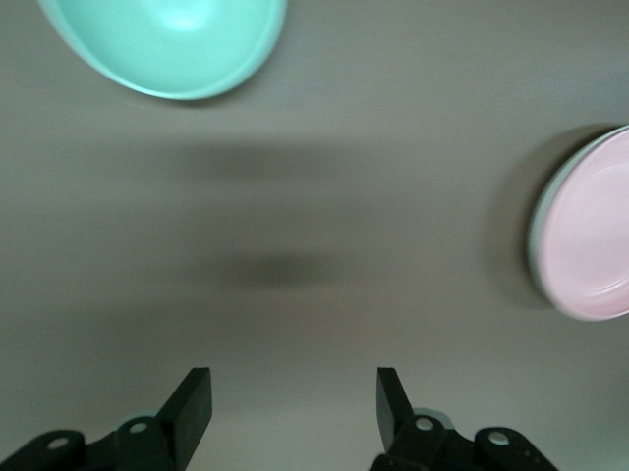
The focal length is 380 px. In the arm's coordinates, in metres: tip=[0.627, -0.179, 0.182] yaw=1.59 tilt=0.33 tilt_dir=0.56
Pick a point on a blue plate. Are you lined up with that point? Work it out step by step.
Blue plate: at (175, 49)
Spot straight below the gripper: (267, 233)
Offset right in the picture ~ -0.057 m
Offset up in the picture ~ 0.149 m
Picture right, in the arm's axes = (cos(yaw), sin(yaw)) = (cos(1.59), sin(1.59)) = (-0.019, 1.000)
Picture up, in the arm's axes = (-sin(yaw), cos(yaw)) = (-1.000, -0.019)
Move = offset right * picture right + offset up * picture up = -0.057 * (-0.019, 1.000) + 0.149 * (-1.000, -0.019) = (-0.148, -0.060) m
Goal = tip + move = (0.627, -0.179) + (-0.148, -0.060) = (0.479, -0.239) m
Distance to move = sqrt((-0.148)**2 + (-0.060)**2) = 0.160 m
Lined up (within 0.02 m)? 0.160 >= 0.02, so no
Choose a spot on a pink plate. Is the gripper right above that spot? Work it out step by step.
Pink plate: at (580, 228)
Spot straight below the gripper: (267, 233)
Offset right in the picture ~ 0.320 m
Offset up in the picture ~ -0.018 m
Picture right, in the arm's axes = (cos(yaw), sin(yaw)) = (cos(1.59), sin(1.59)) = (-0.019, 1.000)
Picture up, in the arm's axes = (-sin(yaw), cos(yaw)) = (-1.000, -0.019)
Move = offset right * picture right + offset up * picture up = 0.320 * (-0.019, 1.000) + (-0.018) * (-1.000, -0.019) = (0.012, 0.320) m
Goal = tip + move = (0.627, -0.179) + (0.012, 0.320) = (0.639, 0.141) m
Distance to move = sqrt(0.012**2 + 0.320**2) = 0.320 m
Lined up (within 0.02 m)? 0.320 >= 0.02, so no
